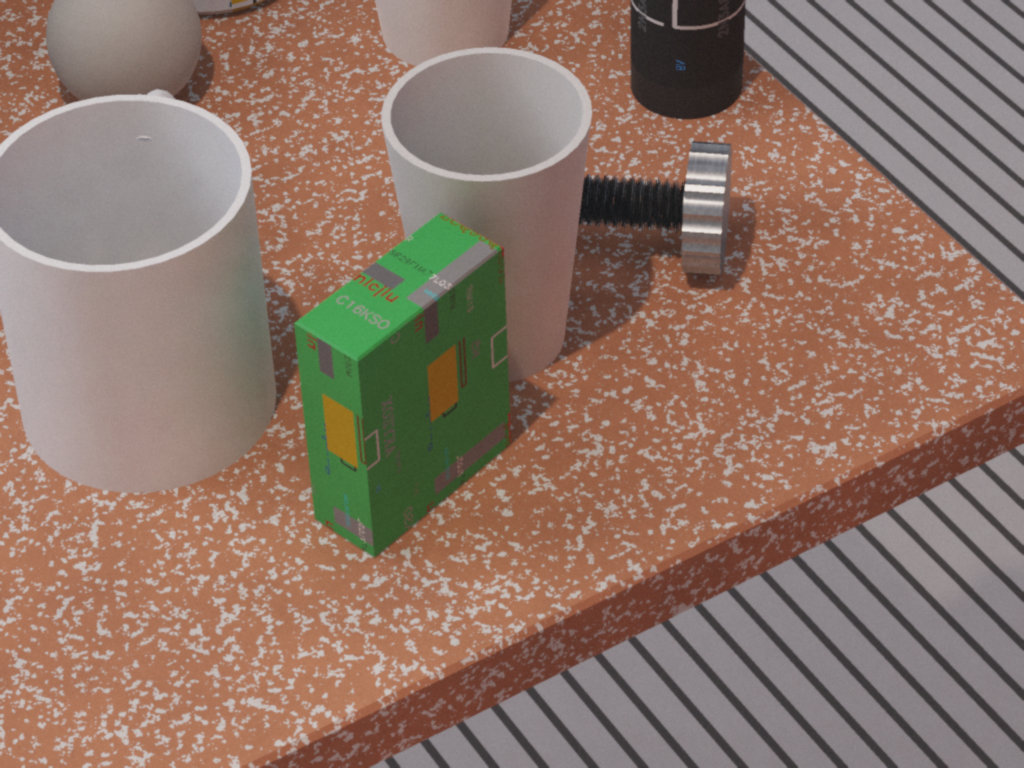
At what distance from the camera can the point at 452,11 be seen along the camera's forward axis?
1171 mm

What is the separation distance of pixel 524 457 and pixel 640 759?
1.003 meters

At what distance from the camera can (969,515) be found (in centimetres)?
216.6

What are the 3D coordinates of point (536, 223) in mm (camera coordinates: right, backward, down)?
(8, -1009, -54)

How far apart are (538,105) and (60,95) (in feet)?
0.785

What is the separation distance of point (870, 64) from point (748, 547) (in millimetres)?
1567

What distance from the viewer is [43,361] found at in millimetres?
1001

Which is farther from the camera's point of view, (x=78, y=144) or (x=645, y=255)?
(x=645, y=255)

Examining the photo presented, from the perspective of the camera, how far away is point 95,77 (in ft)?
3.756

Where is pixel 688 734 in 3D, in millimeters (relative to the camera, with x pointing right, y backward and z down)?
(119, -2029, 236)

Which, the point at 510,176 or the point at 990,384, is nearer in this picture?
the point at 510,176

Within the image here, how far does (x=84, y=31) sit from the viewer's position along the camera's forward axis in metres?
1.140

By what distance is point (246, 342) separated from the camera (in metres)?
1.017

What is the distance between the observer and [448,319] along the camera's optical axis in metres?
0.975

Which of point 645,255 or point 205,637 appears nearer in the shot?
point 205,637

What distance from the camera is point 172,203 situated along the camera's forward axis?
3.459 ft

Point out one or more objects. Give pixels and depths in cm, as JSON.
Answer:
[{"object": "cup", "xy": [513, 210], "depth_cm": 100.0}, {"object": "bolt", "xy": [672, 205], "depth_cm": 108.8}]

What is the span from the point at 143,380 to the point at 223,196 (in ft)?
0.256
